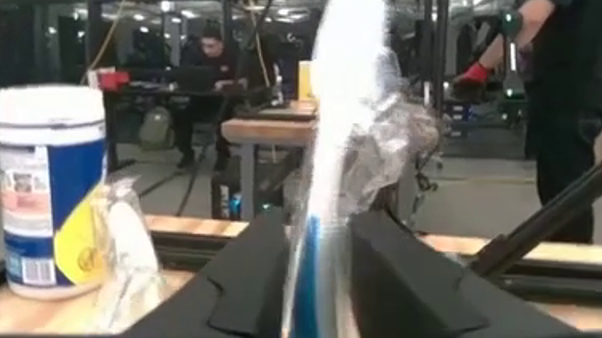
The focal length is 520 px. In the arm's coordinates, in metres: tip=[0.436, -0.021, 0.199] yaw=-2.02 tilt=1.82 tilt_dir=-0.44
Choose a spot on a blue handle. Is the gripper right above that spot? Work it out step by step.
Blue handle: at (337, 162)
Where the gripper would land: (320, 225)
Gap right in the picture ~ 0.003 m
Gap up in the picture ~ -0.004 m
Picture right, in the arm's axes = (cos(yaw), sin(yaw)) = (cos(-2.02), sin(-2.02)) = (-0.434, -0.901)
Picture up, in the arm's axes = (-sin(yaw), cos(yaw)) = (0.901, -0.434)
Move = gap right * picture right + gap up * picture up = 0.003 * (-0.434, -0.901) + (-0.004) * (0.901, -0.434) = (-0.005, -0.001) m
Target = tip + move = (0.436, -0.021) + (-0.005, -0.001) = (0.431, -0.022) m
Distance to move = sqrt((-0.005)**2 + (-0.001)**2) = 0.005 m
Lined up (within 0.02 m)? 0.005 < 0.02, so yes
